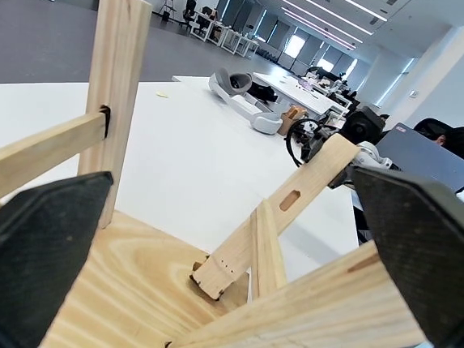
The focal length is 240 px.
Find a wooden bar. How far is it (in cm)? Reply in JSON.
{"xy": [11, 165], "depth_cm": 13.0}
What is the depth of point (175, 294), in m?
0.242
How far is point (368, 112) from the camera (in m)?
0.295
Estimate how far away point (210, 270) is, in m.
0.251
